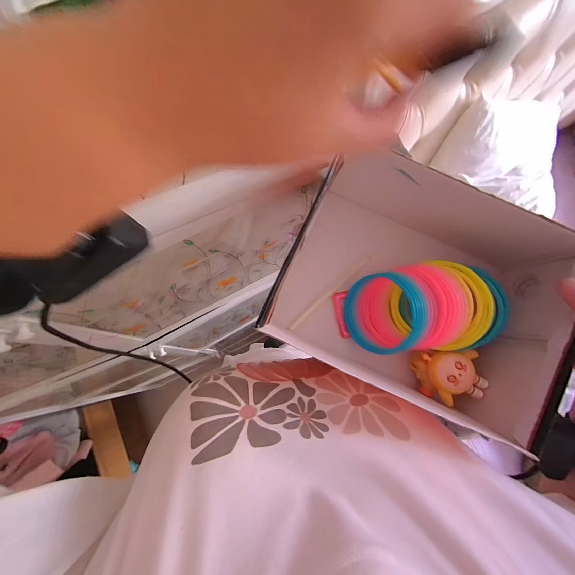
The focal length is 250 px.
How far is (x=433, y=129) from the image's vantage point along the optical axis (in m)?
0.65

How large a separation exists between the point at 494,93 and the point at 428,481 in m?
0.90

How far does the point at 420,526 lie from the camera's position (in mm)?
163

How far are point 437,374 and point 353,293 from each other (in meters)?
0.12

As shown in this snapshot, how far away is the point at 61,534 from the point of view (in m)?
0.15

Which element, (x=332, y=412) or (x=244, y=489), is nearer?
(x=244, y=489)

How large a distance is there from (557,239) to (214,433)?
0.34m

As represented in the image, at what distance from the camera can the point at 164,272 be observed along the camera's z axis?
29.3 cm

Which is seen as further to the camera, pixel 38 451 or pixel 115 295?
pixel 38 451

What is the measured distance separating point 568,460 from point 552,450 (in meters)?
0.01

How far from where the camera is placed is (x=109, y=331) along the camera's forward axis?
34.8 centimetres

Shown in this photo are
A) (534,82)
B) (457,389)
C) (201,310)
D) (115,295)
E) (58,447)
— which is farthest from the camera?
(58,447)

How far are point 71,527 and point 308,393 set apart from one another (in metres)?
0.18

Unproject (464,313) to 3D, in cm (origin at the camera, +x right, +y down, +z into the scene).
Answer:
(16.1, 2.4, 22.8)

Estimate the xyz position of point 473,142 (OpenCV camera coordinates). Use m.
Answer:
(0.492, -0.384, 0.662)

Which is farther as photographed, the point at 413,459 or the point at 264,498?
the point at 413,459

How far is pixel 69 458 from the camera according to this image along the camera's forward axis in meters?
0.76

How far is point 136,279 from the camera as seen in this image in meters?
0.27

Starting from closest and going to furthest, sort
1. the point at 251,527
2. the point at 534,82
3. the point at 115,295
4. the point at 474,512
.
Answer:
the point at 251,527
the point at 474,512
the point at 115,295
the point at 534,82

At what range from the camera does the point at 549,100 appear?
762 mm

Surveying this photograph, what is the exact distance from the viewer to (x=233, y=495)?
0.16 metres

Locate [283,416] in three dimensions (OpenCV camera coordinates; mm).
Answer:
(-3, 108, 208)
